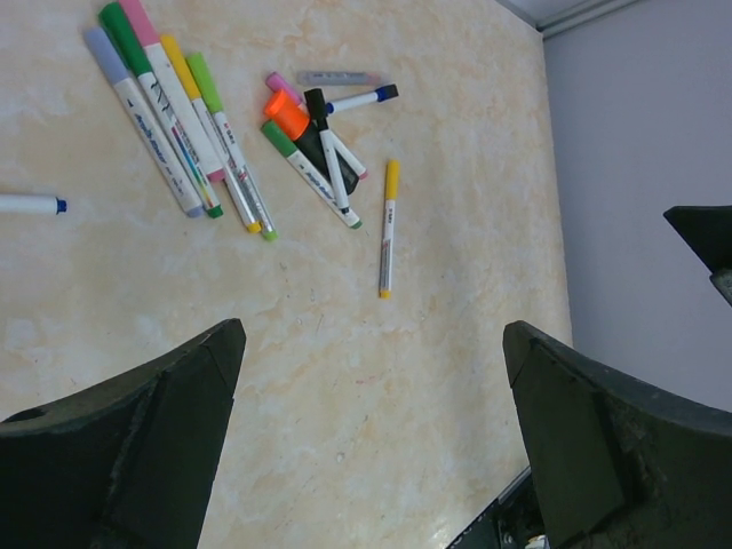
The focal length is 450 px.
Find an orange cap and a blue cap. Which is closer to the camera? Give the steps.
Orange cap: pixel (280, 109), depth ≈ 34.7 cm
Blue cap: pixel (97, 40), depth ≈ 26.1 cm
Depths: 26.1 < 34.7
Closer: blue cap
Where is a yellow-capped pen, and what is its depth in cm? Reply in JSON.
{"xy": [168, 42], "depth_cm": 29.1}
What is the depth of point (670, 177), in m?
0.74
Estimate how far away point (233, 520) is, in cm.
31.8
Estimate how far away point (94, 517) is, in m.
0.07
